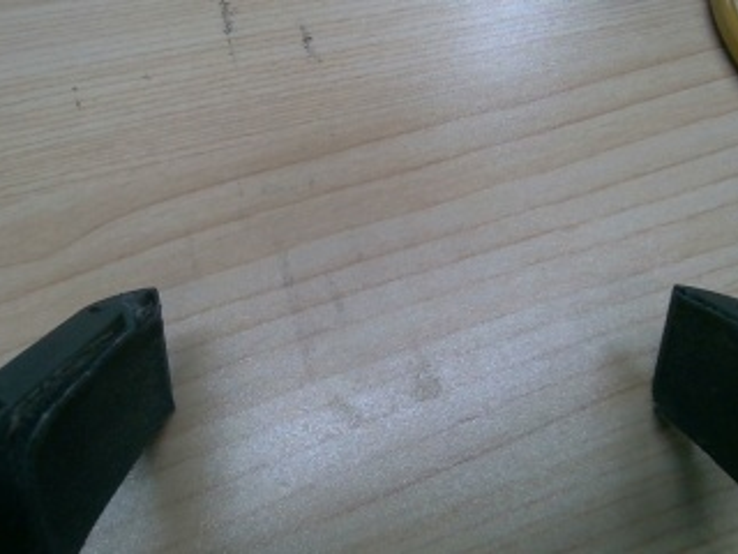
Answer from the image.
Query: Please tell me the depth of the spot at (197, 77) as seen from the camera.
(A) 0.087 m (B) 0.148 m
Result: B
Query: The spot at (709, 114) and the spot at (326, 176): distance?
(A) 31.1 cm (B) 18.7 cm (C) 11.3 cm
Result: C
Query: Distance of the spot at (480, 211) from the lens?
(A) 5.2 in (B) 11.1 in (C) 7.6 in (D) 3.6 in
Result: A
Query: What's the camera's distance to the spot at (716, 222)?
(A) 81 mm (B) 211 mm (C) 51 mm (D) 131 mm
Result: D
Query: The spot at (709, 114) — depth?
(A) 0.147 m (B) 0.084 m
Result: A
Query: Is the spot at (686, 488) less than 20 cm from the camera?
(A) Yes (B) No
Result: A
